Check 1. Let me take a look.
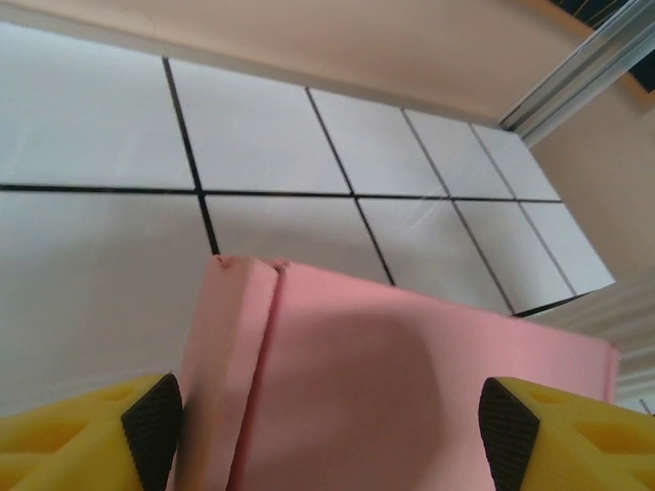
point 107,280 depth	16 cm
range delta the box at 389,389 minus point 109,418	3 cm
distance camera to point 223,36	27 cm
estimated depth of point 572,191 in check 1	46 cm
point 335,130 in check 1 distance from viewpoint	29 cm
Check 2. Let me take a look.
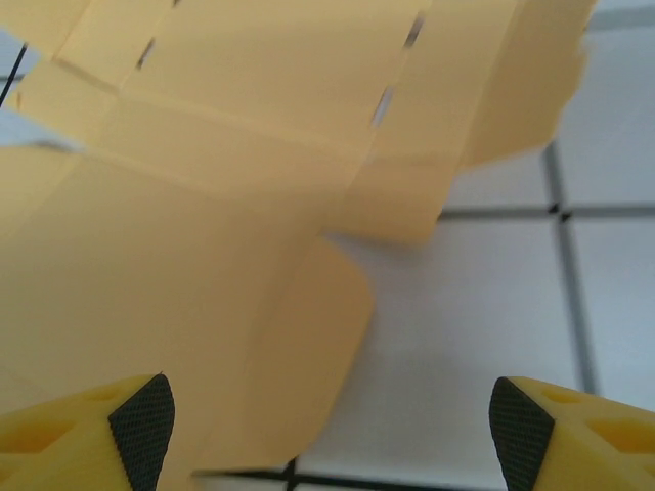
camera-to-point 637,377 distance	13 cm
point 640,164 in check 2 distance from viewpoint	16 cm
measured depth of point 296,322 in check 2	16 cm
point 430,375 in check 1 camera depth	11 cm
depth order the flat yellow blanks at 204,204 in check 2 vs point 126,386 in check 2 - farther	the flat yellow blanks at 204,204 in check 2
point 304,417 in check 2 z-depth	15 cm
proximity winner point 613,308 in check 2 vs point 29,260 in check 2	point 613,308 in check 2
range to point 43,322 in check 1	14 cm
